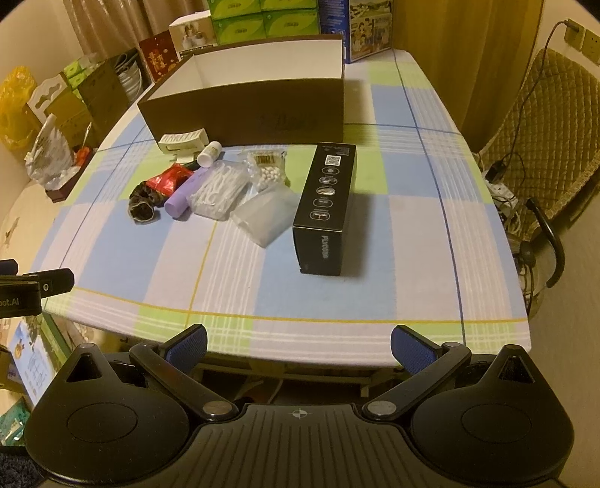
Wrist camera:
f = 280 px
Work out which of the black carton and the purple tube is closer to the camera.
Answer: black carton
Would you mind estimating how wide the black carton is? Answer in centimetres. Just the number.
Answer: 4.6
